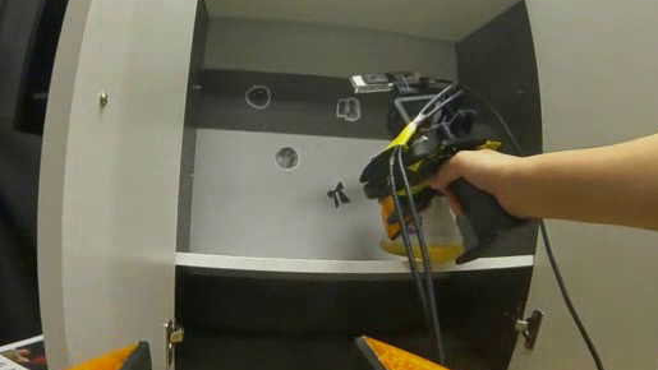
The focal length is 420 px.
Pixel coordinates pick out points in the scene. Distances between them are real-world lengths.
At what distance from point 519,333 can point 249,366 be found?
0.364 m

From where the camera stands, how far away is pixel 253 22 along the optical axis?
2.139 feet

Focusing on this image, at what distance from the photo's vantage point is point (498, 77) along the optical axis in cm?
58.9

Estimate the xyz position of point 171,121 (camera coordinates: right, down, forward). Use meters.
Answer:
(-0.147, -0.068, 0.360)

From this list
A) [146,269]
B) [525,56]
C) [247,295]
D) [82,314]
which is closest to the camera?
[82,314]

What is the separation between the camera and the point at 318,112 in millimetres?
684

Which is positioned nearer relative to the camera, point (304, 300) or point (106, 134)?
point (106, 134)

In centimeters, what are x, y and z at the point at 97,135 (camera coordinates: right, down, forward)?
(-12.3, -3.0, 19.2)

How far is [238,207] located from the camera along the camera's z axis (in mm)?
674

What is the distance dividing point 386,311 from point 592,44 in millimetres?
565

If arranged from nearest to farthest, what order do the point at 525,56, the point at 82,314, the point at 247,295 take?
the point at 82,314 → the point at 525,56 → the point at 247,295

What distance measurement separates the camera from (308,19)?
2.174 feet

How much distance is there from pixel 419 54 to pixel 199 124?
422 millimetres

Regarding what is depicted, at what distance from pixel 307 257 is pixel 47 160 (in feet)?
1.886

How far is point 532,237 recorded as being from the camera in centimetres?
48.8

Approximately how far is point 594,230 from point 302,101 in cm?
50.2

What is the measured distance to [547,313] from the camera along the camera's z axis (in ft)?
1.391

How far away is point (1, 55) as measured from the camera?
685 millimetres

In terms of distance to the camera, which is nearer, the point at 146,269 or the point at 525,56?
the point at 146,269

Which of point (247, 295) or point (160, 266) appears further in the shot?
point (247, 295)

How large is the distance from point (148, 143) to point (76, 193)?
13.2cm

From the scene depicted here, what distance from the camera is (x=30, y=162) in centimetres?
71.8

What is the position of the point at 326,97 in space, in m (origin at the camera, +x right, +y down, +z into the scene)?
(-0.002, -0.169, 0.684)
